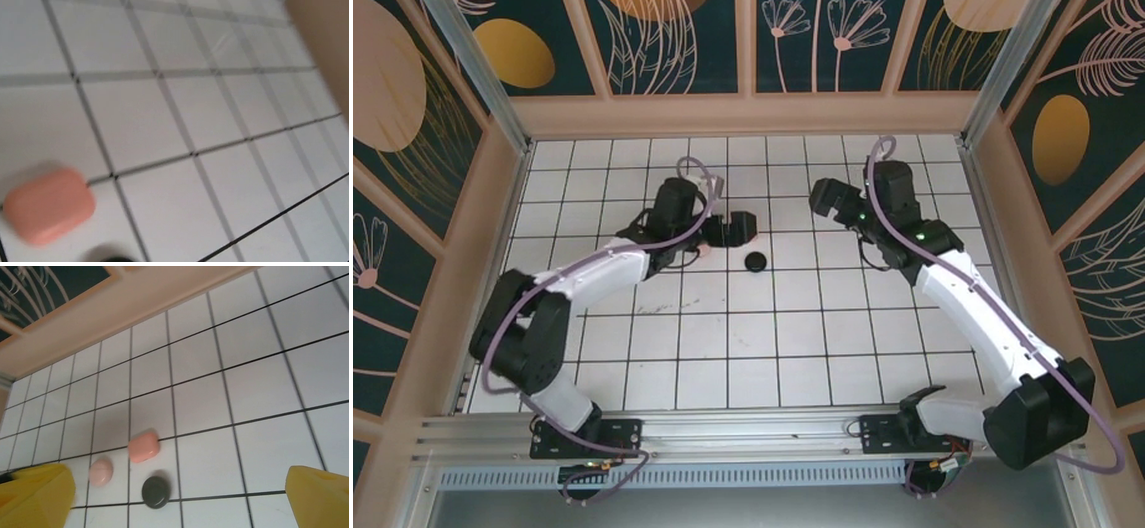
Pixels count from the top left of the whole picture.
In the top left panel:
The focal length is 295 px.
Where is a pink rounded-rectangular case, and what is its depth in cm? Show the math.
Location: (49, 205)
Edge pixels: (12, 226), (86, 183)
Span in pixels = √((86 - 12)² + (226 - 183)²) = 86 px
Physical span ≈ 5.8 cm
Distance from the camera = focal length × physical span / span in pixels = 295 × 5.8 / 86 = 19.9 cm
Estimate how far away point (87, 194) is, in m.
0.219
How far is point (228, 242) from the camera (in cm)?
29.7
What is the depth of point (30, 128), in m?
0.234
